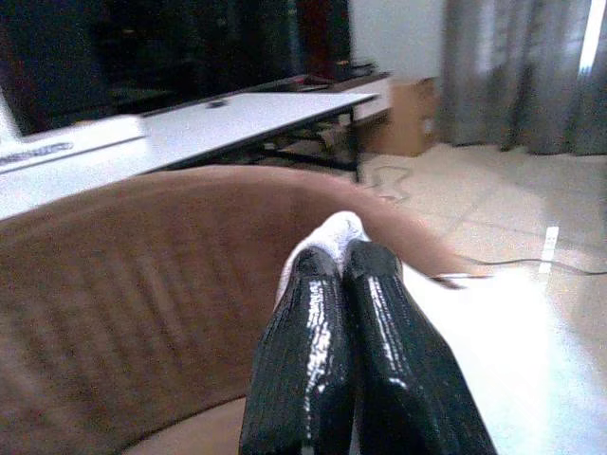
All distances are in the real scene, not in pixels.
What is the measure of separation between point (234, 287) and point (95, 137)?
25.67 inches

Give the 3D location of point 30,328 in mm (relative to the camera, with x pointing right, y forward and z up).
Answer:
(-366, 515, -133)

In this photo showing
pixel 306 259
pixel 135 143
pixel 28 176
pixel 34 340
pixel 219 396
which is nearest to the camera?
pixel 306 259

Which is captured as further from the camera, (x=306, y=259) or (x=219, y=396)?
(x=219, y=396)

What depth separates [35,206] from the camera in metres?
0.63

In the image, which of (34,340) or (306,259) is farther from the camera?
(34,340)

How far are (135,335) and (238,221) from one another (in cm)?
22.5

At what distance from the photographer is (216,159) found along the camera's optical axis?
34.78 inches

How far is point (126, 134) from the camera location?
1016 mm

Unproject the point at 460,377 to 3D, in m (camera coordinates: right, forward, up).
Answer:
(0.025, 0.063, -0.024)

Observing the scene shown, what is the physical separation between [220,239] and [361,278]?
549mm

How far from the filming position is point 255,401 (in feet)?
0.20

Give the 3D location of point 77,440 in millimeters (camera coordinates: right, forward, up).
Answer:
(-317, 537, -294)

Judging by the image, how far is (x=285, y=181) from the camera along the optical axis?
2.101 ft

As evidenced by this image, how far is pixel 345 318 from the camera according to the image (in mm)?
69

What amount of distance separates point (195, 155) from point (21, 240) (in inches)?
13.95

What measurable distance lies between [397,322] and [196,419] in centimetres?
64.7

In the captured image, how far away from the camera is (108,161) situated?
2.808 feet

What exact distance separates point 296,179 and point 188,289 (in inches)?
9.63

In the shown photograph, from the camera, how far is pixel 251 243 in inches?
23.99

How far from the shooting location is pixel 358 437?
0.07 metres

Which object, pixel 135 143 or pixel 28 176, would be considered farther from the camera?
pixel 135 143

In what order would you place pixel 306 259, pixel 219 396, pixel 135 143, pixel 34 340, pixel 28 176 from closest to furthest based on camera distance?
pixel 306 259 → pixel 34 340 → pixel 219 396 → pixel 28 176 → pixel 135 143
